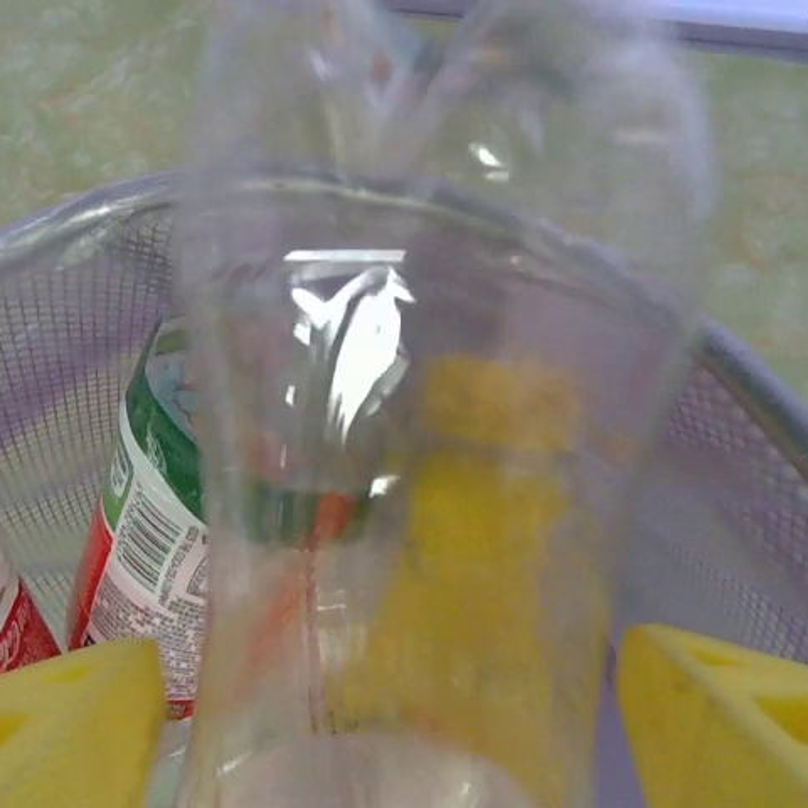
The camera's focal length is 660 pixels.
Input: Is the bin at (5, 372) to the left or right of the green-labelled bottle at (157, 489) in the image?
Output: left
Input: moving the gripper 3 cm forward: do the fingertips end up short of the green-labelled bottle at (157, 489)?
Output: yep
